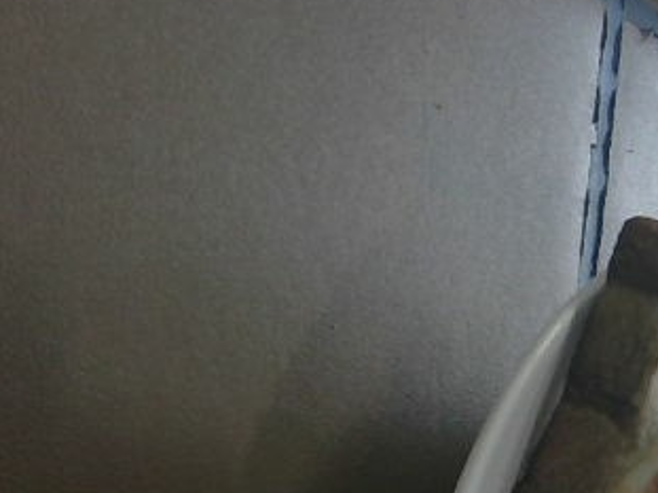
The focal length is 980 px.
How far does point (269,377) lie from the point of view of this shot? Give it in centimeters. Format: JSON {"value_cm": 18.5}
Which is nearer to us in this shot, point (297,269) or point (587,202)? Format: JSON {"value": "point (297,269)"}
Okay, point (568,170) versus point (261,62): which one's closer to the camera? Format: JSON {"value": "point (261,62)"}
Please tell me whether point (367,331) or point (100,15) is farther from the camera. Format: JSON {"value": "point (367,331)"}
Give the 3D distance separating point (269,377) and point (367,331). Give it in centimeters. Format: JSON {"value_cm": 2.7}
